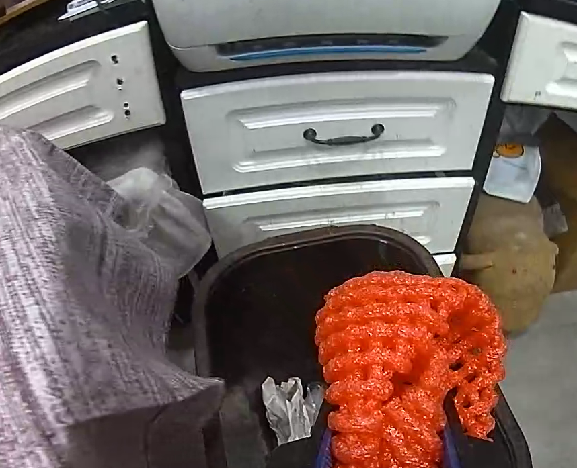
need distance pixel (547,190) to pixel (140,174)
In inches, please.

~35 inches

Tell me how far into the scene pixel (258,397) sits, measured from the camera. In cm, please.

~46 centimeters

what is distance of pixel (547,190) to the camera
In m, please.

~0.87 meters

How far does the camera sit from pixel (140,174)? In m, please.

~0.58 meters

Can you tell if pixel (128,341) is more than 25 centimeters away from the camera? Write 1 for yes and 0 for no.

0

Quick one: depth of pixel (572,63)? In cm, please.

~47 centimeters

